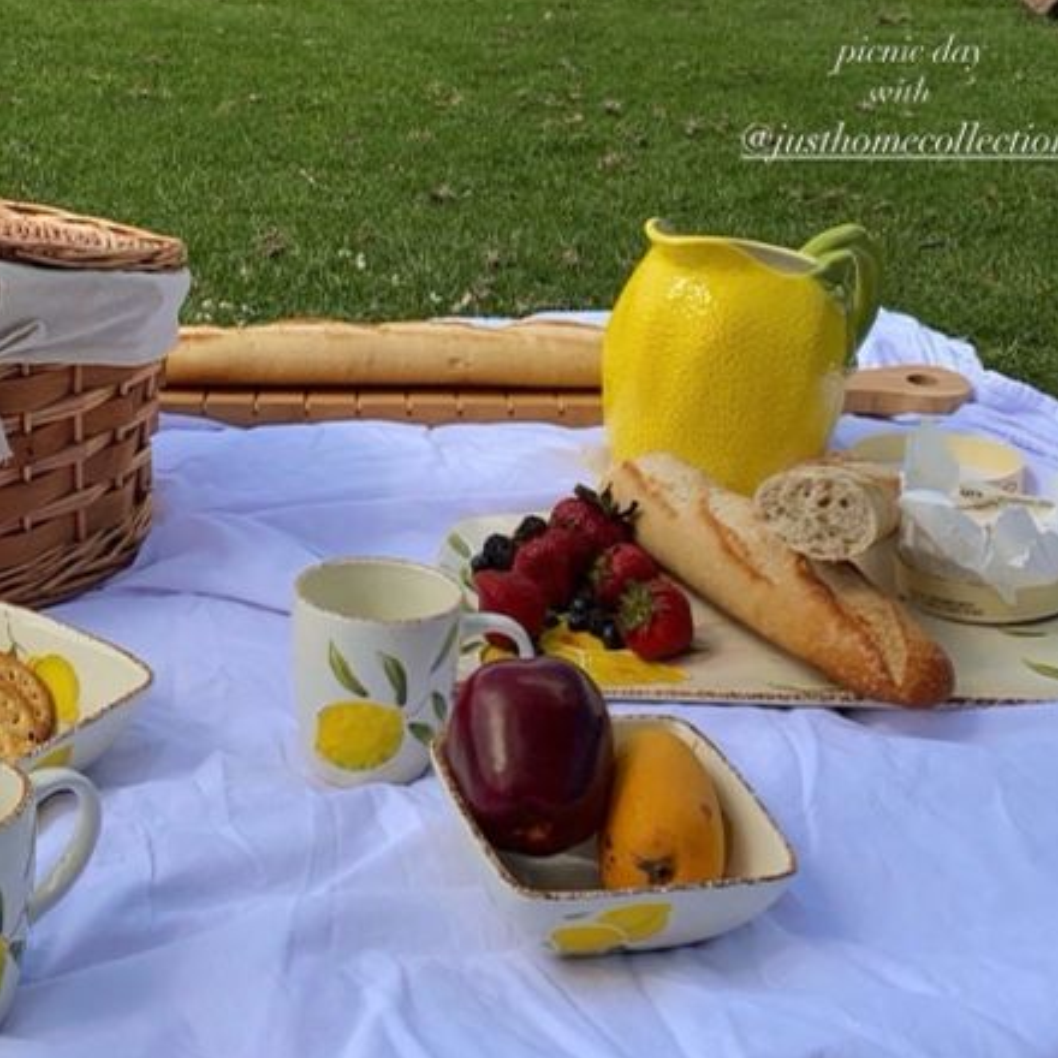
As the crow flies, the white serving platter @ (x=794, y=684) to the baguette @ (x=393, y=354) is 43.8 centimeters.
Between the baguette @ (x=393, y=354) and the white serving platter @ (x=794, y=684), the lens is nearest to the white serving platter.
